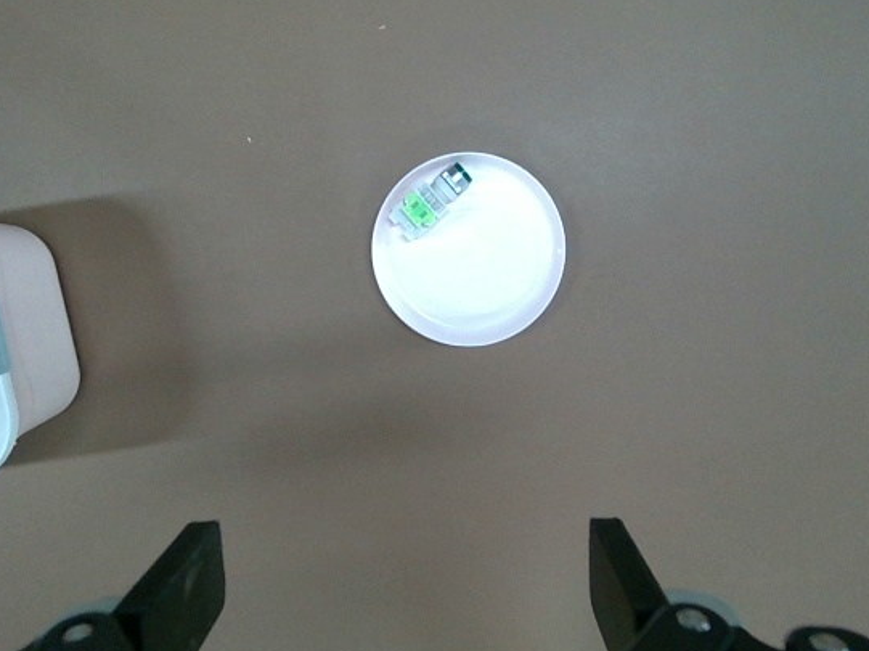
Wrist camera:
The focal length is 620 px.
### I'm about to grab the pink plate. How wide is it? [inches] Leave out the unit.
7.3

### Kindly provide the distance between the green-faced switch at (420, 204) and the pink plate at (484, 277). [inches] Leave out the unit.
3.8

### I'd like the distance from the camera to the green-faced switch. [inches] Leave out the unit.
22.7

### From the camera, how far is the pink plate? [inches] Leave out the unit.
24.0

